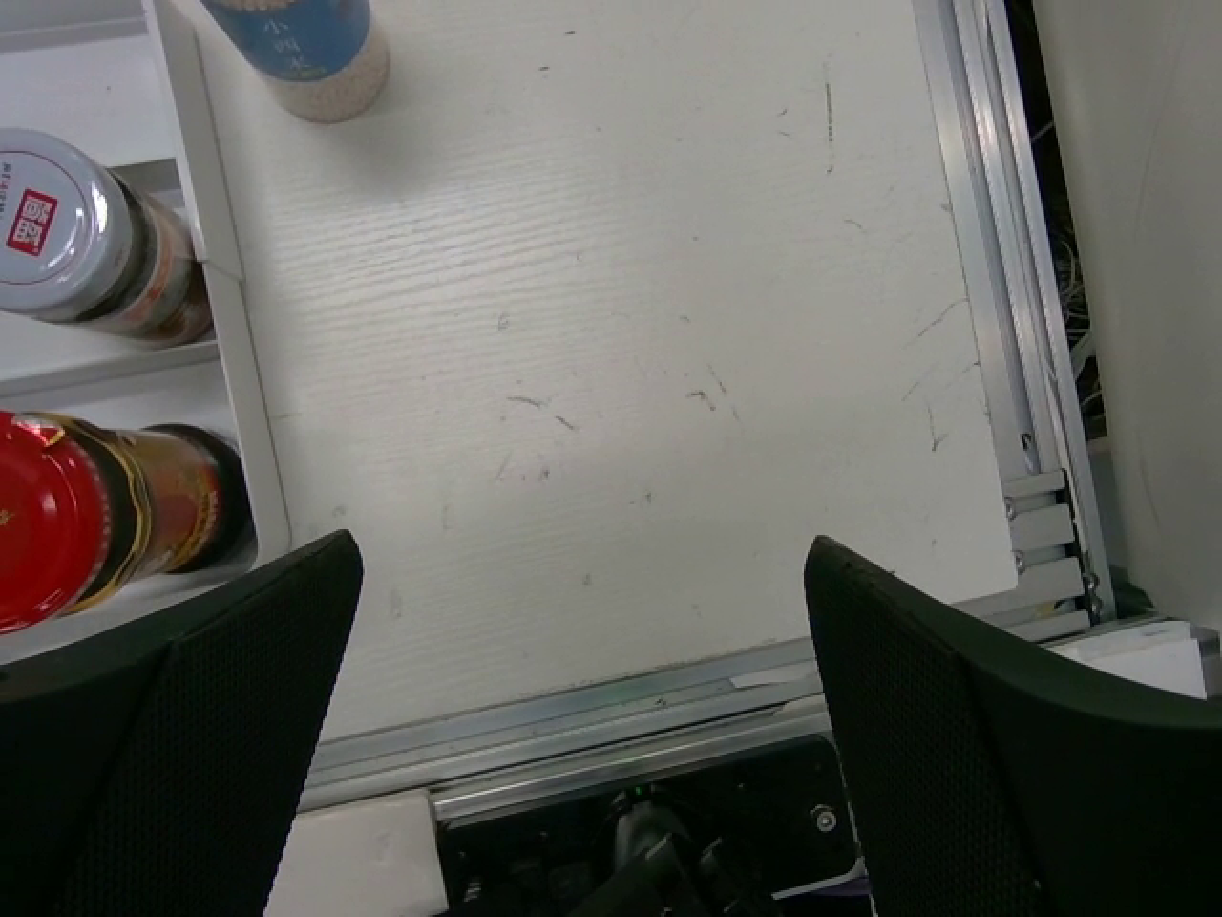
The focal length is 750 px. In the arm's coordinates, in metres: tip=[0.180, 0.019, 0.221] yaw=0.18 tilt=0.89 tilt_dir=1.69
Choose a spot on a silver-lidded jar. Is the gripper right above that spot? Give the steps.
Silver-lidded jar: at (96, 256)
Where the gripper would land: (566, 502)
Offset right in the picture ≈ -0.160 m
Offset up in the picture ≈ 0.086 m
Picture right, in the arm's axes = (cos(yaw), sin(yaw)) = (cos(0.18), sin(0.18)) = (0.984, 0.179)
Picture up, in the arm's axes = (-sin(yaw), cos(yaw)) = (-0.179, 0.984)
Move = offset right · picture right + offset up · picture up = -0.160 · (0.984, 0.179) + 0.086 · (-0.179, 0.984) = (-0.173, 0.056) m
Goal = tip + move = (0.180, 0.019) + (-0.173, 0.056) = (0.007, 0.075) m
Length of the move = √((-0.173)² + 0.056²) = 0.182 m
Lined up (within 0.02 m)? 0.182 ≥ 0.02, so no
